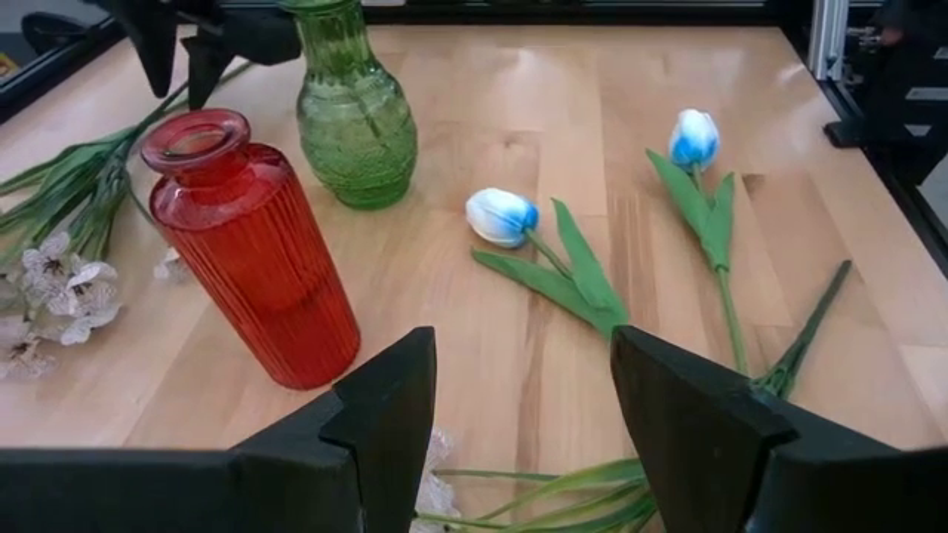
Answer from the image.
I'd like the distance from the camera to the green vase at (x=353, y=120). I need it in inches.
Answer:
10.9 inches
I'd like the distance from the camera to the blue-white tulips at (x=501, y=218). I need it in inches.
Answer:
11.4 inches
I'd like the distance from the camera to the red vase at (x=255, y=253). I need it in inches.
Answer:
7.0 inches
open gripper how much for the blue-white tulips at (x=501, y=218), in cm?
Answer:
4.6 centimeters
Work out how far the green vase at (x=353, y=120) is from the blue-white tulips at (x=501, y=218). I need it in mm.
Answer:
103 millimeters
